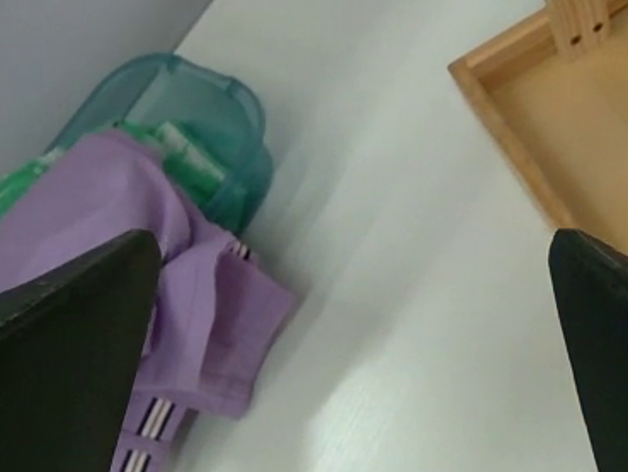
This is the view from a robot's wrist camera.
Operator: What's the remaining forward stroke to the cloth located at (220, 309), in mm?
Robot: Around 162 mm forward.
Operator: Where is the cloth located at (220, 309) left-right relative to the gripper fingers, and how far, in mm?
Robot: Around 113 mm left.
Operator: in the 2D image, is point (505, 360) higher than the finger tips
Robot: No.
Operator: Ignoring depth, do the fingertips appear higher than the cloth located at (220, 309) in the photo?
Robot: Yes.
